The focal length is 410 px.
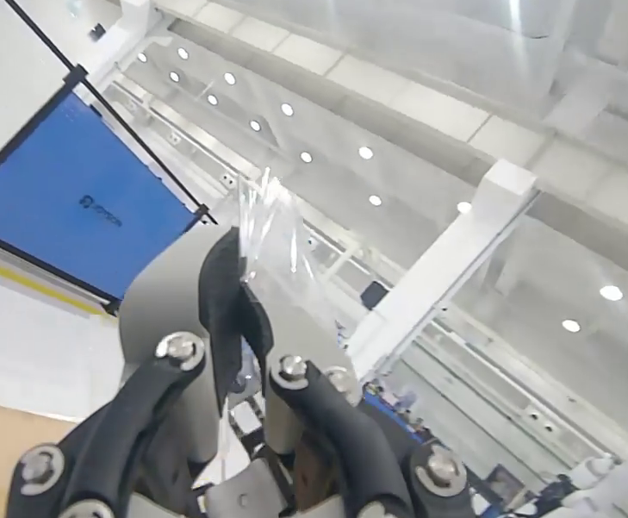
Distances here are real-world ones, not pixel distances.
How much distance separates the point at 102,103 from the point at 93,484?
100.57 inches

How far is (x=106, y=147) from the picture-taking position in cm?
230.2

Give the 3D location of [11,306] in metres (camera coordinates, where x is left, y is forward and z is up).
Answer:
(1.584, 1.909, -0.252)

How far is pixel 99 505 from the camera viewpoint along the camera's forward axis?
0.185ft

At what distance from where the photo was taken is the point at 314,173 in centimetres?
796.5

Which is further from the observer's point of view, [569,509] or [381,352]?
[381,352]

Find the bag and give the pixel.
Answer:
(269,218)

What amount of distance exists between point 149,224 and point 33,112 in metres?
1.14

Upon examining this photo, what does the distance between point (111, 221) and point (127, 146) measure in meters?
0.55

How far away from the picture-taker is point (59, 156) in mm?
2119

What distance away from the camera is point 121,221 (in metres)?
2.69

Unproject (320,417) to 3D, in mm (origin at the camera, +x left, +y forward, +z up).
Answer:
(-1, 81, -31)

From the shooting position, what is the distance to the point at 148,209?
9.162ft

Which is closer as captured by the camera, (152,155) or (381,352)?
(152,155)

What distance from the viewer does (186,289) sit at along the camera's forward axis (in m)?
0.10

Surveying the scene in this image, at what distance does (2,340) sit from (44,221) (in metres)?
0.91

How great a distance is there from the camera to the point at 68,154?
215.0 centimetres

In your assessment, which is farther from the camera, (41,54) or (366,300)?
(366,300)
